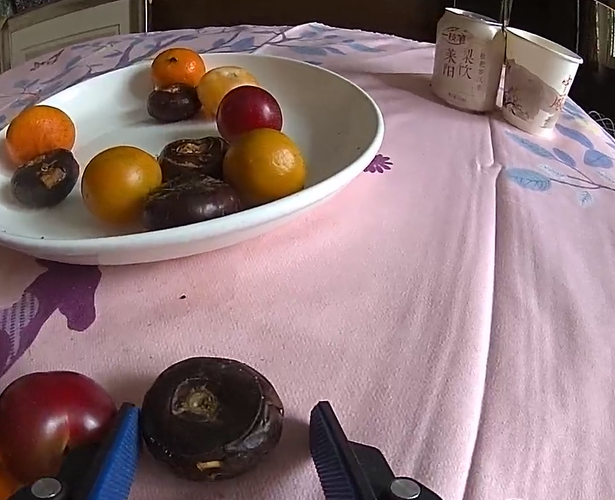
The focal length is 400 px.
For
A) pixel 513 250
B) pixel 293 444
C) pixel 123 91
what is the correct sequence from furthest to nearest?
pixel 123 91, pixel 513 250, pixel 293 444

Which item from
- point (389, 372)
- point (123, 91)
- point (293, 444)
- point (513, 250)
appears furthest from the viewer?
point (123, 91)

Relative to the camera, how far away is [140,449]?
0.11 meters

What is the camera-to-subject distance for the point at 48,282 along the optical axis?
163 millimetres

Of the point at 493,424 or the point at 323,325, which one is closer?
the point at 493,424

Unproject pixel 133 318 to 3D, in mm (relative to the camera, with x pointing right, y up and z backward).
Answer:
(-70, -27, -151)

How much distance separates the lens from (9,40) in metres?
1.01

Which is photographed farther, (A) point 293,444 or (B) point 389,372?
(B) point 389,372

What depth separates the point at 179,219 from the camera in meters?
0.15

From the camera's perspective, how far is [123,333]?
0.14m

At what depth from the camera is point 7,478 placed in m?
0.08

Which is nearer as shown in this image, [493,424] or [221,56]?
[493,424]

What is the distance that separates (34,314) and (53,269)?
0.097ft

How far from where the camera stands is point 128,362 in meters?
0.14

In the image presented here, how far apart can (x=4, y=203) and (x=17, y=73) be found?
0.49m

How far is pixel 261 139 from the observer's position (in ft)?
0.57

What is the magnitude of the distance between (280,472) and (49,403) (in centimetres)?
7.2

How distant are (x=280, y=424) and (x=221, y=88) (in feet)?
0.73

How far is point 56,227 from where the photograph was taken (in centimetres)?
17.6

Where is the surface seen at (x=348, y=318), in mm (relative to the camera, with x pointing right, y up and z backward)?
(17, -26, -157)

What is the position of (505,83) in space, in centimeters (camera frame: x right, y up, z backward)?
(18.7, 15.7, -31.5)

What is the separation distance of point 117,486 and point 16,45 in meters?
1.58

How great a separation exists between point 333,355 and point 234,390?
46mm
